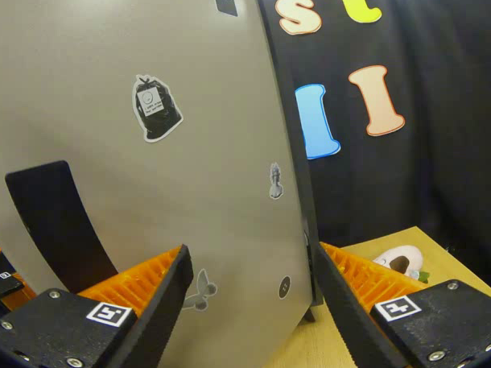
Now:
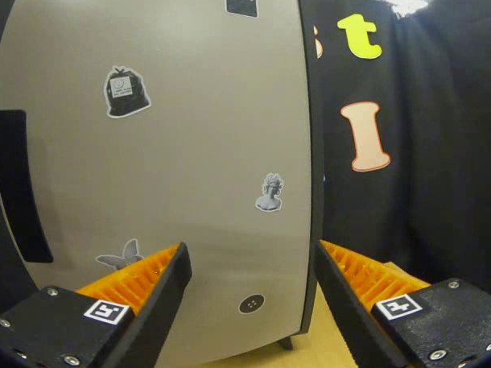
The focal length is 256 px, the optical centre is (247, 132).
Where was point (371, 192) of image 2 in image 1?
[389, 156]
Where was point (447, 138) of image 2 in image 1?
[459, 96]
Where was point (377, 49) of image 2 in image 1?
[377, 12]
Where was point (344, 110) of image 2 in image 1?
[351, 77]
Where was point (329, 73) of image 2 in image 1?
[331, 42]
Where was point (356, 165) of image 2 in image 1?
[371, 130]
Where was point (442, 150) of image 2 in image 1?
[455, 109]
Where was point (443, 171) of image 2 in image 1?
[459, 130]
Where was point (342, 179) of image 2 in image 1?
[358, 145]
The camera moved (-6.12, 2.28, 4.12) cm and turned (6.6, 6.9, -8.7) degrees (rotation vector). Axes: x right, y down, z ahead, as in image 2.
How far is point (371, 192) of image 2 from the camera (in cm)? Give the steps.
Match in image 1: (389, 156)
Lens distortion: too large to triangulate
Estimated depth ≈ 87.9 cm
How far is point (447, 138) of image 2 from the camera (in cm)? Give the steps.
Match in image 1: (459, 96)
Lens distortion: too large to triangulate
Estimated depth ≈ 77.3 cm
